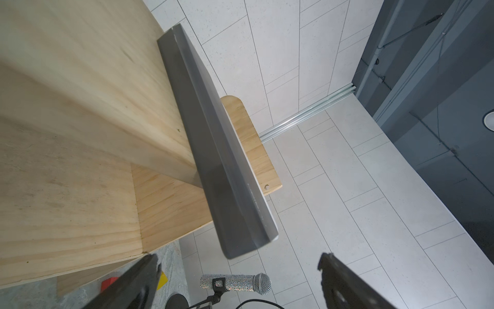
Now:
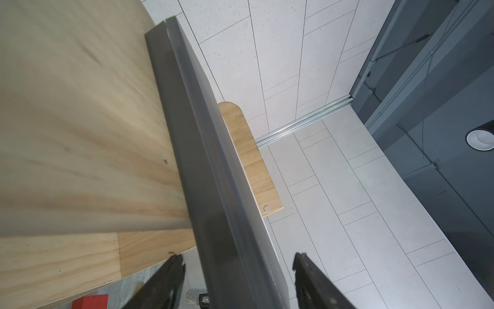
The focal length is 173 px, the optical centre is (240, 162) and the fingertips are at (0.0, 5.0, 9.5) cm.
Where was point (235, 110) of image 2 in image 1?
[236, 102]
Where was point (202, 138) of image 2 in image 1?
[204, 116]
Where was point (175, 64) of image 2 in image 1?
[182, 63]
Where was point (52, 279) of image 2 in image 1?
[89, 248]
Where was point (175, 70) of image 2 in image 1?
[182, 68]
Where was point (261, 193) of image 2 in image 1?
[262, 174]
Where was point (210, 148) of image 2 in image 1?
[210, 123]
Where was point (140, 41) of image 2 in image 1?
[154, 46]
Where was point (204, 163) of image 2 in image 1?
[206, 133]
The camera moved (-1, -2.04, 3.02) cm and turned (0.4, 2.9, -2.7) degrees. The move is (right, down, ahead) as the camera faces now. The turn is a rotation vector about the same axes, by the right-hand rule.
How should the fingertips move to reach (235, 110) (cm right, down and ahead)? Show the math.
Match in image 1: (236, 102)
Lens distortion: small
Without the rotation = (236, 102) rotated by (-0.4, -2.9, 2.7) degrees = (230, 103)
Shift in y = 103 - 110 = -7 px, too small to triangulate
Depth ≈ 30.1 cm
Right of the camera ≈ -0.9 cm
Down from the camera ≈ -8.5 cm
From the fingertips = (right, down, depth) - fingertips = (-0.9, -8.5, 30.1) - (0.0, 5.0, 9.5) = (-0.9, -13.5, 20.6) cm
Between the fingers? no
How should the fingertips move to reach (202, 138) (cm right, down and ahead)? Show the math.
Match in image 1: (204, 116)
Lens distortion: small, but non-square pixels can throw off triangulation
Depth ≈ 9.2 cm
Right of the camera = (x - centre x) · depth / focal length = (202 - 240) · 9.2 / 173 = -2.0 cm
Down from the camera = (y - centre y) · depth / focal length = (138 - 162) · 9.2 / 173 = -1.3 cm
From the fingertips = (right, down, depth) - fingertips = (-2.0, -1.3, 9.2) - (0.0, 5.0, 9.5) = (-2.0, -6.3, -0.3) cm
Between the fingers? no
